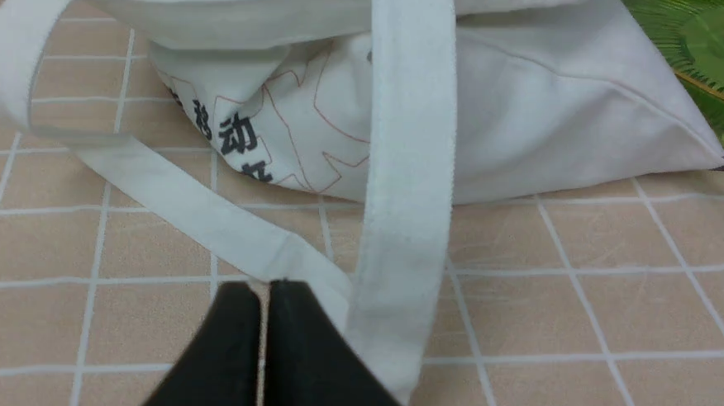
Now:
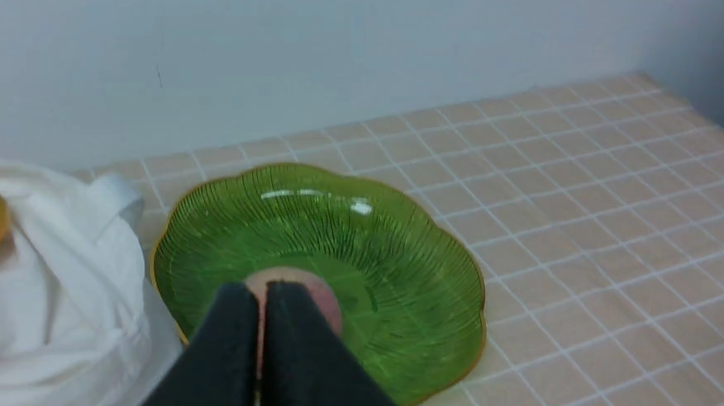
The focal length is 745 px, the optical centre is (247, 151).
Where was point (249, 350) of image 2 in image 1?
on the gripper
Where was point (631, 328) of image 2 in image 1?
out of view
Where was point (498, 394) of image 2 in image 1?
out of view
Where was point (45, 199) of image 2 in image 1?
out of view
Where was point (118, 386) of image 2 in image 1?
out of view
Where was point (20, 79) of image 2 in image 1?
out of view
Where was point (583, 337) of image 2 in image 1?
out of view
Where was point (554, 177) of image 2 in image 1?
out of view
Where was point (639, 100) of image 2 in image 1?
out of view
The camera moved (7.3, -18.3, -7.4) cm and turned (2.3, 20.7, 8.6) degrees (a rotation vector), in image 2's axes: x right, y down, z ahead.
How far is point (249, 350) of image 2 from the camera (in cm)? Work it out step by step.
Match in image 1: it moves with the camera, so can't triangulate
Estimated depth ≈ 9.2 cm
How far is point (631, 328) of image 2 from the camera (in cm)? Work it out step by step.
Match in image 1: out of view, so can't triangulate
Estimated depth ≈ 59.4 cm
